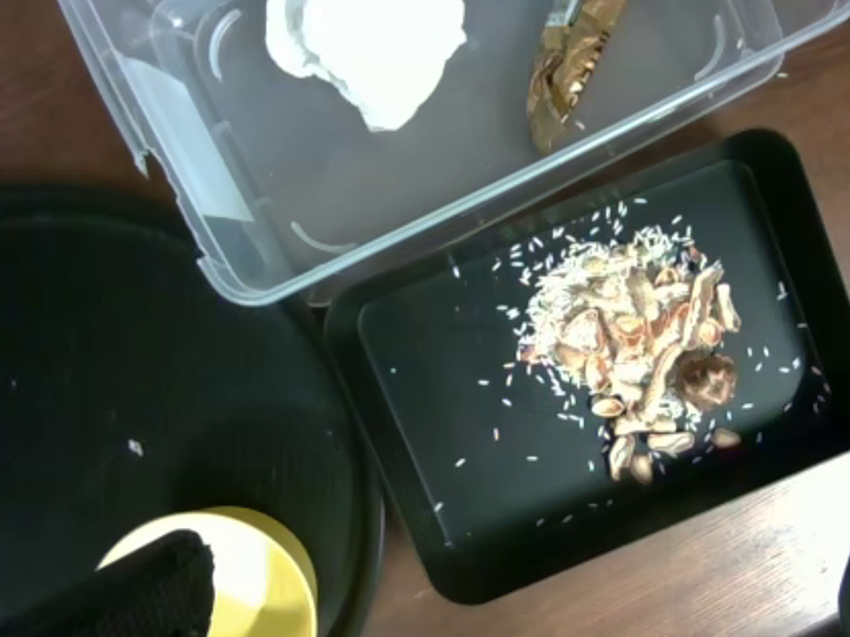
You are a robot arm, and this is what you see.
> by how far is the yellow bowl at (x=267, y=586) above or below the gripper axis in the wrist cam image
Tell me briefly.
22.9 cm down in the wrist view.
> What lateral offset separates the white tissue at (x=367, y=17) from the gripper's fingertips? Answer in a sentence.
I'd say 7.5 cm to the left.
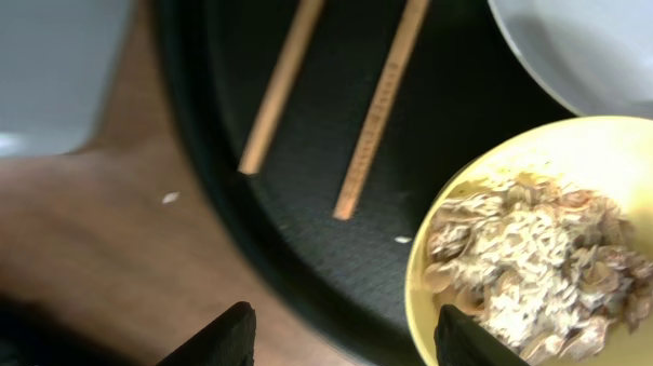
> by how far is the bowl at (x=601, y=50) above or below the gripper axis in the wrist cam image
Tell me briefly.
6.6 cm up in the wrist view.
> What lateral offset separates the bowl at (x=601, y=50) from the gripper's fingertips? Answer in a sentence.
I'd say 10.8 cm to the right.
